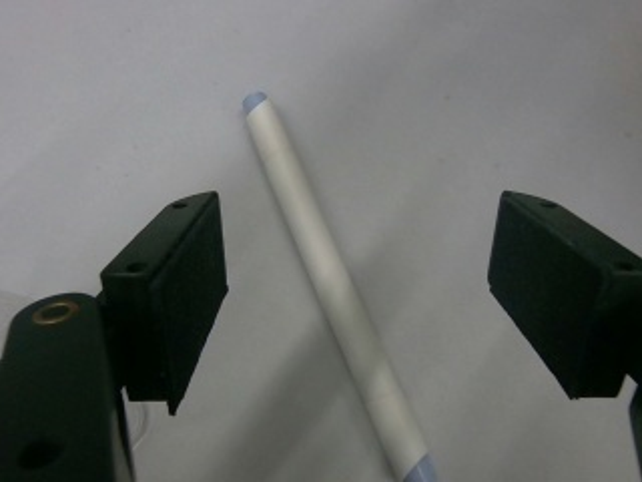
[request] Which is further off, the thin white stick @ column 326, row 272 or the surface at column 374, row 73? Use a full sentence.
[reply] Comparing how far the thin white stick @ column 326, row 272 and the surface at column 374, row 73 are from the camera, the farther is the surface at column 374, row 73.
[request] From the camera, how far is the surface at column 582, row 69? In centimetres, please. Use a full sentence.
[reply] Relative to the camera, the surface at column 582, row 69 sits at a depth of 18.7 centimetres.
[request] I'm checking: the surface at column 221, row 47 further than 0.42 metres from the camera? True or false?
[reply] false
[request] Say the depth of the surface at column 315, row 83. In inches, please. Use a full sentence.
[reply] Measured from the camera, the surface at column 315, row 83 is 7.3 inches away.
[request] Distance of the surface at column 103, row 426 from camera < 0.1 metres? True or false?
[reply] true
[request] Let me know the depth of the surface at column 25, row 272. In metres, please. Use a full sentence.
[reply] The depth of the surface at column 25, row 272 is 0.159 metres.
